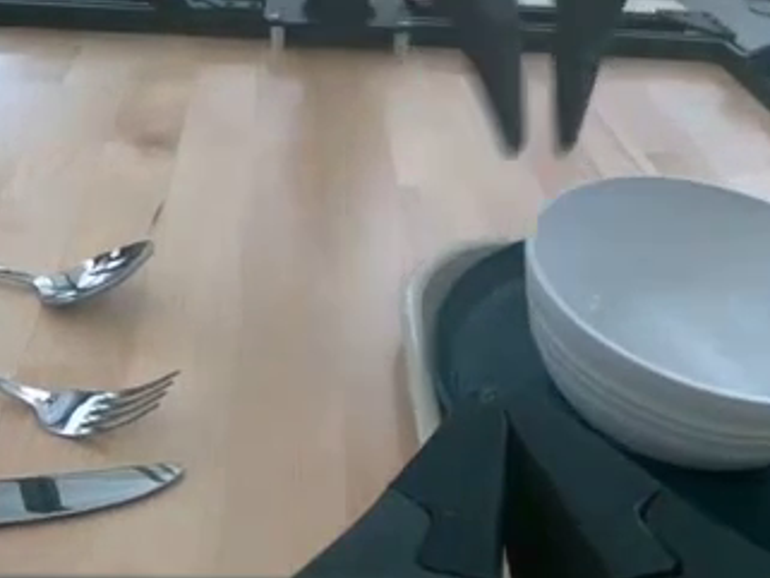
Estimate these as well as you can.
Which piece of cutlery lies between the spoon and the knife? The fork lies between the spoon and the knife.
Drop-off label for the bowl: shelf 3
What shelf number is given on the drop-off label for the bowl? The label gives shelf 3.
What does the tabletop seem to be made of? The tabletop seems to be made of wood.
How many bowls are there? There is one bowl.
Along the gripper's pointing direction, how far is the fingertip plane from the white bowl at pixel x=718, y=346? The forward offset of the white bowl at pixel x=718, y=346 from the gripper's fingertips along the tool axis is 237 mm.
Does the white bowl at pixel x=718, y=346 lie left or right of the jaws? Horizontally, the white bowl at pixel x=718, y=346 is offset from the gripper to the right.
